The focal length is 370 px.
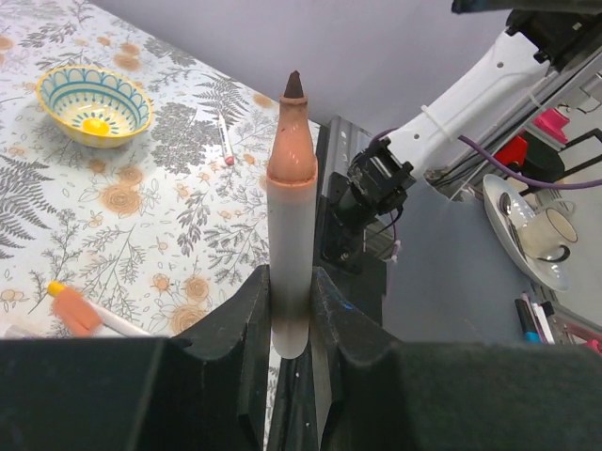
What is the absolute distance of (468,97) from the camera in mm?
439

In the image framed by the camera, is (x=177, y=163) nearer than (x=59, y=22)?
Yes

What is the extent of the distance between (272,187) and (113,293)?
0.329 meters

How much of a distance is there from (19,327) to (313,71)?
0.633 meters

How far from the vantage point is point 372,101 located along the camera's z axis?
0.757 metres

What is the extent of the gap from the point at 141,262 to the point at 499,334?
0.579 metres

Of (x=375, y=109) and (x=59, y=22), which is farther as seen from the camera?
(x=375, y=109)

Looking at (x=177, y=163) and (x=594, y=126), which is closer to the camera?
(x=177, y=163)

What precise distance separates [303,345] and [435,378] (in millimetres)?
112

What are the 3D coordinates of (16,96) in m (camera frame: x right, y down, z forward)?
(-0.343, -0.164, 0.451)

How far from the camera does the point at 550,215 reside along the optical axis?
2.574ft

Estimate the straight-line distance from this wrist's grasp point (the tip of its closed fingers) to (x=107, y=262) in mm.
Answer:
305

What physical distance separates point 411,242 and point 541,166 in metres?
1.308

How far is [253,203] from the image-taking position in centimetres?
53.2

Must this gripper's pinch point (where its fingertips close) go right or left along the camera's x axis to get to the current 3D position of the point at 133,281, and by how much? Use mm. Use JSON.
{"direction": "left", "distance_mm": 167}

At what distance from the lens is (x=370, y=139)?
80.1 centimetres

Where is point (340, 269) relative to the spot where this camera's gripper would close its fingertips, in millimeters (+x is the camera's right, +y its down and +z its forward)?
(70, 40, 384)

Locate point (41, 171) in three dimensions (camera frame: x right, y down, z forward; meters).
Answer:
(-0.282, -0.065, 0.409)

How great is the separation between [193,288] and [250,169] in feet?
0.754

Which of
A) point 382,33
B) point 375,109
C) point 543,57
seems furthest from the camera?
point 375,109

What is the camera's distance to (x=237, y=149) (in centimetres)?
58.3

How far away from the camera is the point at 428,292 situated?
59.9 centimetres

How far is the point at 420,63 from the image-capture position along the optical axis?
2.261 feet

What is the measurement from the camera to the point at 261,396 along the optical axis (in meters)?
0.088

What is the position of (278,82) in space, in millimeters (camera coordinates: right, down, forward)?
(-30, -297, 745)

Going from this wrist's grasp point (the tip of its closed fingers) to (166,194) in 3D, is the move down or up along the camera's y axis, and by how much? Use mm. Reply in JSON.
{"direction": "up", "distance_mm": 61}

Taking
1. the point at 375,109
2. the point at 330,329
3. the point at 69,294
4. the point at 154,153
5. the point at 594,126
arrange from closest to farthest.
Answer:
the point at 330,329 → the point at 69,294 → the point at 154,153 → the point at 375,109 → the point at 594,126
